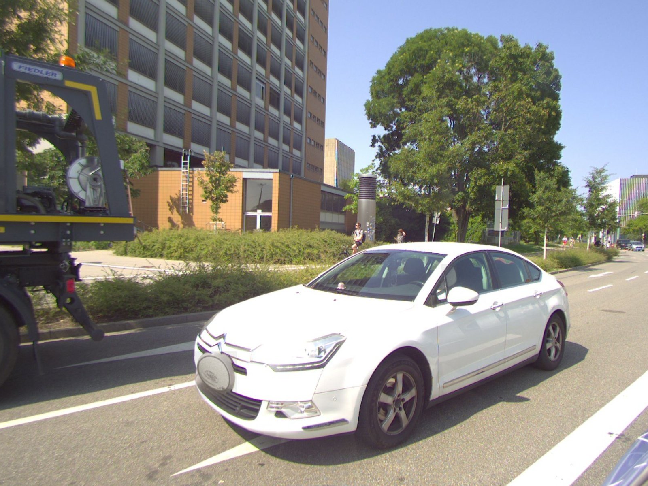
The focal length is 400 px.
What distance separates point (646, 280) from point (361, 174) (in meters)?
12.6

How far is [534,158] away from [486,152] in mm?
5613

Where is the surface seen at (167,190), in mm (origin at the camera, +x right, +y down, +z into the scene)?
(-10532, -3383, 27197)

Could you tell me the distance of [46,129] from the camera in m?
5.59

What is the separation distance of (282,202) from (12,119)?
67.0 ft

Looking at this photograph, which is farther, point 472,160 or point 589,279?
point 472,160

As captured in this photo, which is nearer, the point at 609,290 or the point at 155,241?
the point at 609,290

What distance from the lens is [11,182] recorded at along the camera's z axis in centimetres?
534

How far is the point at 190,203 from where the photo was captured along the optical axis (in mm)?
26794

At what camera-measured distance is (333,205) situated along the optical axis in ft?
110

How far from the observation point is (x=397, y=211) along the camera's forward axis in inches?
1763

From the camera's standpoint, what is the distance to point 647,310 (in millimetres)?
8749

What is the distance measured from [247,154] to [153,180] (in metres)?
17.3

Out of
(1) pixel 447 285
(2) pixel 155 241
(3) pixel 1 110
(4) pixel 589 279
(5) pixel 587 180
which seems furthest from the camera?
(5) pixel 587 180

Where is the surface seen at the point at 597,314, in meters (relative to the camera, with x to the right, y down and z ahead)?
(5.57, 1.40, 8.13)

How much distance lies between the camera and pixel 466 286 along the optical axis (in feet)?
13.2

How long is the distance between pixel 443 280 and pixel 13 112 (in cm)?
544

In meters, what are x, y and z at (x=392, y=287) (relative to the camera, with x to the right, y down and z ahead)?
(0.87, 0.54, 5.13)

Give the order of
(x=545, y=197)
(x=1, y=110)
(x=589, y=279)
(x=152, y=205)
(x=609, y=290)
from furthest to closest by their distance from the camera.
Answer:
(x=152, y=205) > (x=545, y=197) > (x=589, y=279) > (x=609, y=290) > (x=1, y=110)

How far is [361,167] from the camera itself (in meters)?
25.0

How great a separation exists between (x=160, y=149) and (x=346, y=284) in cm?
3144

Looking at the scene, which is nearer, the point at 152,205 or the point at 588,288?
the point at 588,288

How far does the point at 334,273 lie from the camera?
14.8 feet
